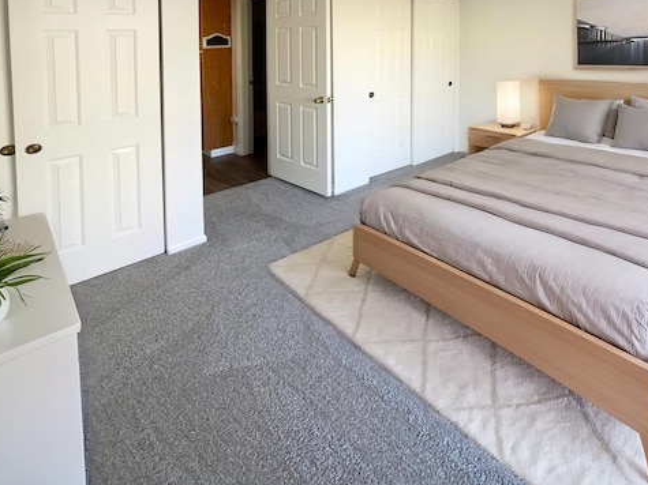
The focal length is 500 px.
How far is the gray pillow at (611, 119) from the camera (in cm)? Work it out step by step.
Edge pixels: (618, 99), (607, 138)
True size ~ 34.3 cm
Apparent size = sqrt((618 - 607)**2 + (138 - 99)**2) = 41 px
Depth = focal length * true size / apparent size = 500 * 34.3 / 41 = 418.3 cm
